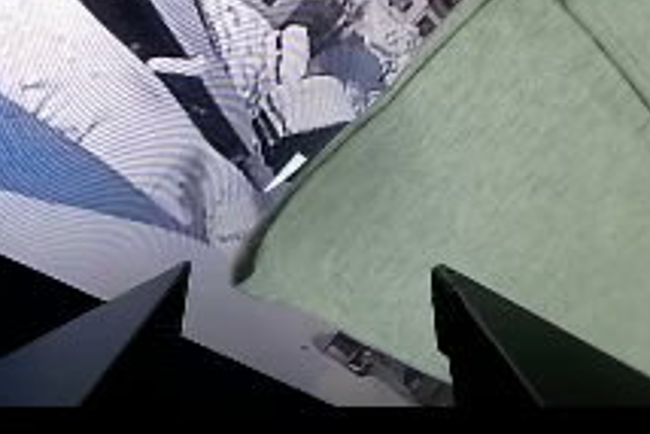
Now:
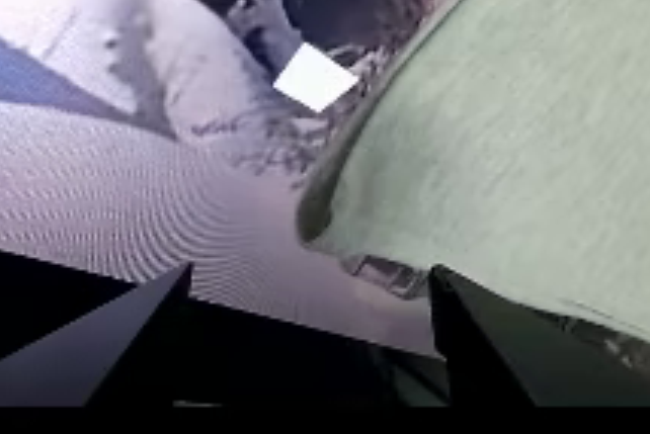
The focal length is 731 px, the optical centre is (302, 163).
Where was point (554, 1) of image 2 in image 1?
[422, 139]
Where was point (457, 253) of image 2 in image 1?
[353, 317]
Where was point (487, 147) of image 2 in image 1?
[375, 237]
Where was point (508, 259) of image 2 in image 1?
[396, 329]
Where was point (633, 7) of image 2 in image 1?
[484, 148]
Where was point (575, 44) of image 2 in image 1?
[440, 170]
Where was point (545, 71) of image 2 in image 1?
[418, 187]
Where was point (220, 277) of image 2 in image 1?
hidden
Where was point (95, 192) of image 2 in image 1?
[93, 235]
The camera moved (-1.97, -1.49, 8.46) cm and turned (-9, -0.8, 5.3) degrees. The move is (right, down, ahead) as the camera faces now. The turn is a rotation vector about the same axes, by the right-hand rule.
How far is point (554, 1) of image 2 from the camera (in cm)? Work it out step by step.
In image 1: (422, 139)
Lens distortion: small
Without the rotation = (422, 139) rotated by (9, 0.8, -5.3) degrees = (427, 11)
Shift in x = 427 - 554 = -127 px
Pixels from centre = 427 - 302 = 125 px
Depth = (focal length * move right - pixels from centre * move ahead) / shift = (731 * (-1.97) - 125 * 8.46) / (-127) = (-1440.07 - 1057.5) / (-127) = -2497.57 / (-127) = 19.7 cm
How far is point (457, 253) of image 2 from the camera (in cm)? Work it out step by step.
In image 1: (353, 317)
Lens distortion: small
Without the rotation = (353, 317) rotated by (9, 0.8, -5.3) degrees = (371, 195)
Shift in x = 371 - 457 = -86 px
Pixels from centre = 371 - 302 = 69 px
Depth = (focal length * move right - pixels from centre * move ahead) / shift = (731 * (-1.97) - 69 * 8.46) / (-86) = (-1440.07 - 583.74) / (-86) = -2023.81 / (-86) = 23.5 cm
